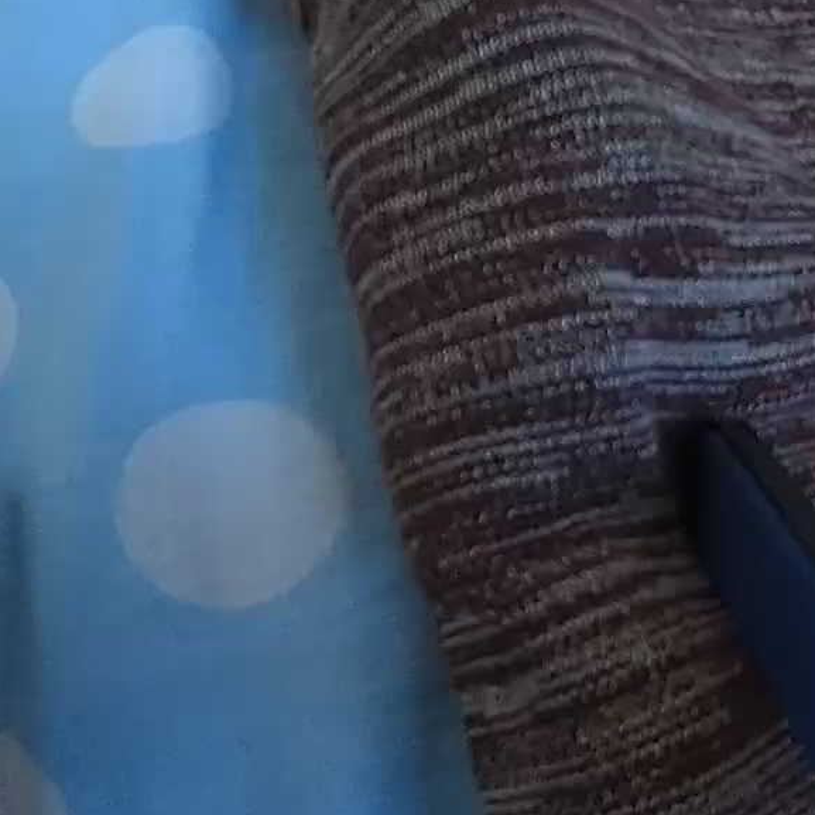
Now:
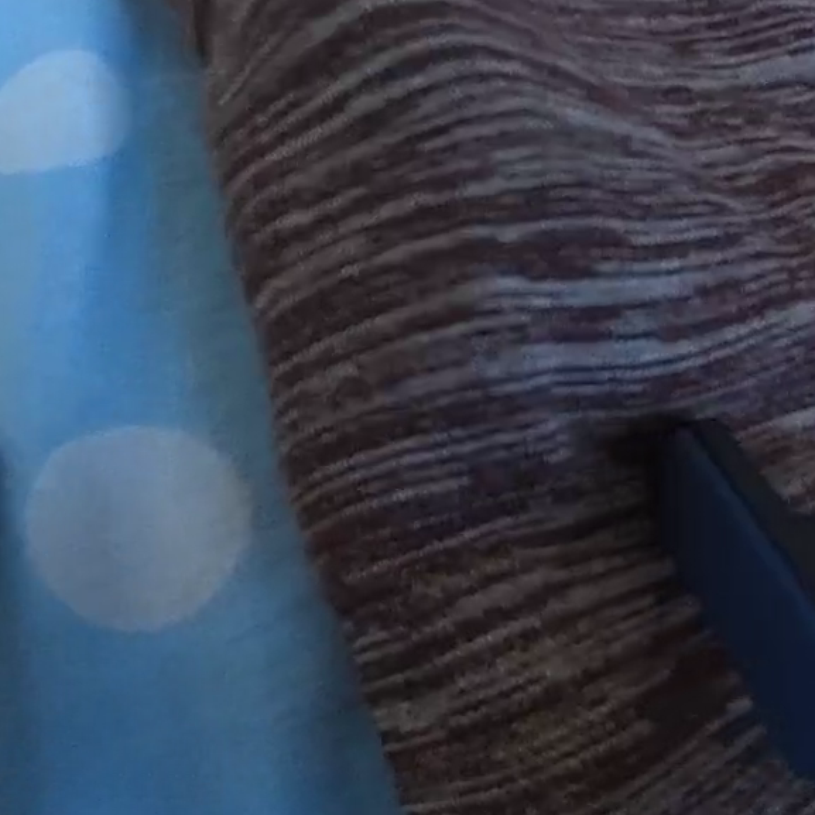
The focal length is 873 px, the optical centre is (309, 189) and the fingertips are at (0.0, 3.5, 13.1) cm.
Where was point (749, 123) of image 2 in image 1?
out of view
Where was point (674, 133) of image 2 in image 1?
[774, 131]
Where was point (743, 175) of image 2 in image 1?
out of view
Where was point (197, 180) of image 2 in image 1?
[301, 156]
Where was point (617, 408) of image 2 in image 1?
[699, 409]
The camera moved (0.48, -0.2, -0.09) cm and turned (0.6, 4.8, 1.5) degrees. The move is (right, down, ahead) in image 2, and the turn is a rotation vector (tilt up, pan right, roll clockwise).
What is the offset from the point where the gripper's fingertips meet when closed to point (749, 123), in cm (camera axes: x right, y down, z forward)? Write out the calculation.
Same point in image 1: out of view, so can't triangulate
Estimated depth ~ 15.1 cm
Right of the camera ~ 8.4 cm
Down from the camera ~ -1.3 cm
Offset = (right, down, depth) - fingertips = (8.4, -1.3, 15.1) - (0.0, 3.5, 13.1) = (8.4, -4.8, 2.0) cm
Between the fingers? no
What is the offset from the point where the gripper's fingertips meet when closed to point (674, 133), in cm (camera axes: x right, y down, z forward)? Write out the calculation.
Same point in image 1: (774, 131)
Lens distortion: too large to triangulate
Estimated depth ~ 14.2 cm
Right of the camera ~ 6.3 cm
Down from the camera ~ -1.0 cm
Offset = (right, down, depth) - fingertips = (6.3, -1.0, 14.2) - (0.0, 3.5, 13.1) = (6.3, -4.5, 1.1) cm
Between the fingers? no
